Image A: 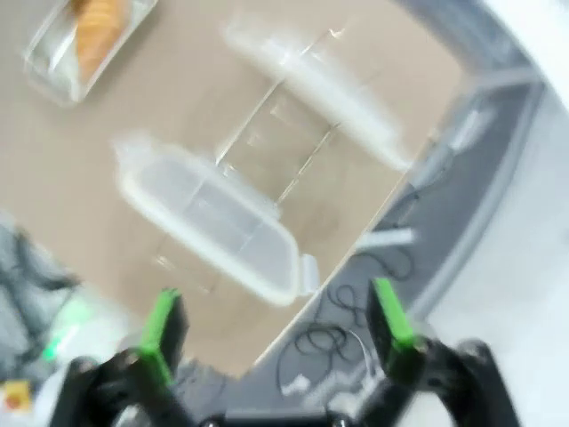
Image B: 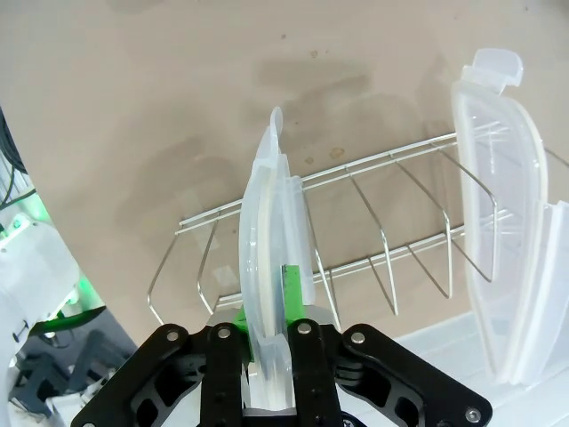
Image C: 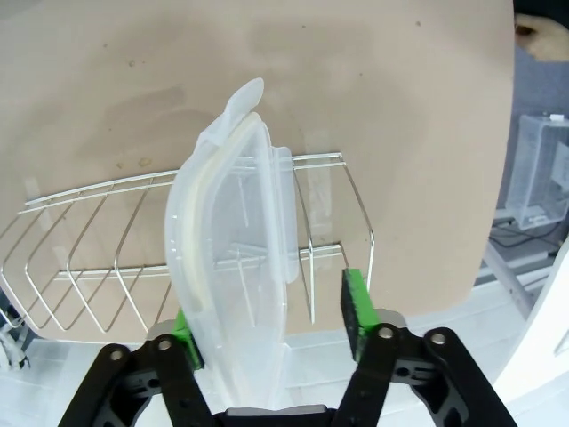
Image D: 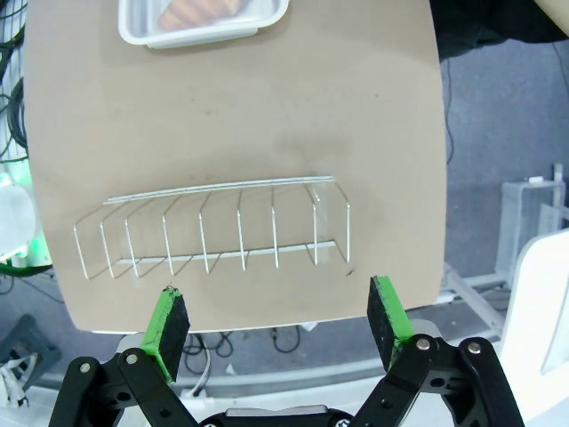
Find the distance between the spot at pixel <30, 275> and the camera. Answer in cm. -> Roughly 55.2 cm.
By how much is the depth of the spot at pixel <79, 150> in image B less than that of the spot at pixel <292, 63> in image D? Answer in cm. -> 11.8 cm.
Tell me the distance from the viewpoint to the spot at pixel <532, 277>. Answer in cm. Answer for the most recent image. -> Roughly 45.9 cm.
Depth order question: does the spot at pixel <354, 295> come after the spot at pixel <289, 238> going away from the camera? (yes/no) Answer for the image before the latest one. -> No.
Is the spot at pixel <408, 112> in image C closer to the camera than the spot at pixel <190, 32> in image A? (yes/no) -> Yes.
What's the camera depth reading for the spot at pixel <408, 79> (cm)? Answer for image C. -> Roughly 21.3 cm.
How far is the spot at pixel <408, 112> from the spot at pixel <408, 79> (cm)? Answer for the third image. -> Roughly 2.6 cm.
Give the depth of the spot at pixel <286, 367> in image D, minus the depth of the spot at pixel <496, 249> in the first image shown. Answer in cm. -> 23.2 cm.
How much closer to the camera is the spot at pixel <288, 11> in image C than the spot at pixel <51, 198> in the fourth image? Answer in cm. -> 20.4 cm.
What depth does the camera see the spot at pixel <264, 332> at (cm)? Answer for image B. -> Roughly 11.5 cm.
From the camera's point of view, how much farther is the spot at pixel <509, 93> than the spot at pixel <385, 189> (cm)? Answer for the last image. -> Roughly 81.0 cm.
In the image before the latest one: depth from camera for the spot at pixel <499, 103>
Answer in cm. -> Roughly 22.2 cm.
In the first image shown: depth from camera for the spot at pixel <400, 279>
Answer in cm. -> Roughly 145.9 cm.
